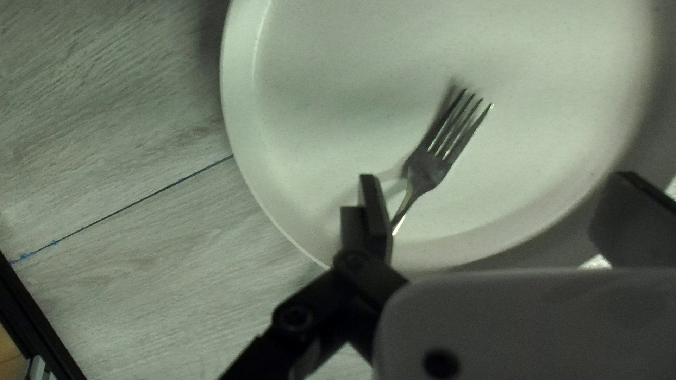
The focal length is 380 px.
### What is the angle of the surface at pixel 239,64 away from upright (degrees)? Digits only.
29

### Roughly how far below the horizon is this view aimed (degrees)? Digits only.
71

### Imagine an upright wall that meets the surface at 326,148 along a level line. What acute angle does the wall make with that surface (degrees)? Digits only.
89

